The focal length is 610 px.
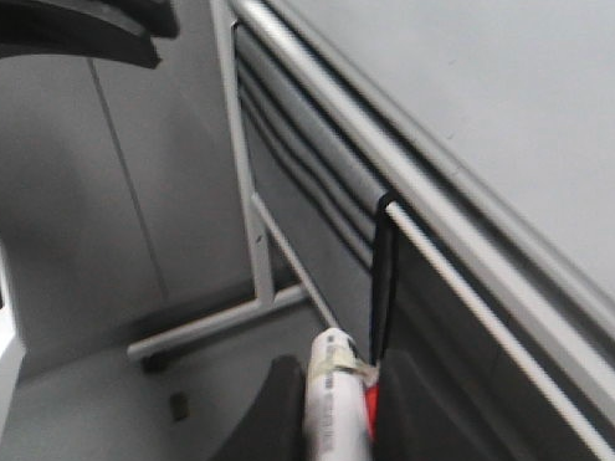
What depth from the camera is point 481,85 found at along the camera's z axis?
35.8cm

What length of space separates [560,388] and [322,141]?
342mm

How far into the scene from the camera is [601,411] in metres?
0.338

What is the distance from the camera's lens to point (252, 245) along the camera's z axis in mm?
1150

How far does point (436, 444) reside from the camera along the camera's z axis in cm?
8.1

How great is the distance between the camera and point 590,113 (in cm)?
28.5

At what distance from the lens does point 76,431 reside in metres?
1.187

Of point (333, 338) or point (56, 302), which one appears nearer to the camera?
point (333, 338)

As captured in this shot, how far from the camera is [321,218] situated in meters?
0.707

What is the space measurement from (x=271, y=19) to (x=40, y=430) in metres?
0.918

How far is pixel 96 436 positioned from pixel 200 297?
0.317 m

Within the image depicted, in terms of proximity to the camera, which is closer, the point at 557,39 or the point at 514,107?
the point at 557,39

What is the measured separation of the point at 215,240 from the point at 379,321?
55.5 cm

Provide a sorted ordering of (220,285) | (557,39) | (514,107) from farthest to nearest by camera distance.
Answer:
(220,285), (514,107), (557,39)

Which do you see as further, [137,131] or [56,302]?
[56,302]

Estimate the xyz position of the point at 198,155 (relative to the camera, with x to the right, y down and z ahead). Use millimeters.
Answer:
(-178, -122, 1010)

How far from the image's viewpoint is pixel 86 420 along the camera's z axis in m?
1.204

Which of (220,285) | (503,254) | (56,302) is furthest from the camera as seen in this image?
(220,285)

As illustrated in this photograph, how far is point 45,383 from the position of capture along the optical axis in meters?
1.262

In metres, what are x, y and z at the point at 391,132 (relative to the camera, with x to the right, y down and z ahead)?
(0.071, -0.082, 0.505)

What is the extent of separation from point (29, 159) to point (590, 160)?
82.0 centimetres

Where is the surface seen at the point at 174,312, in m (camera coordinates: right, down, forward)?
(-0.267, 0.165, 1.247)

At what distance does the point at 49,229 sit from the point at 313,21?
2.071ft
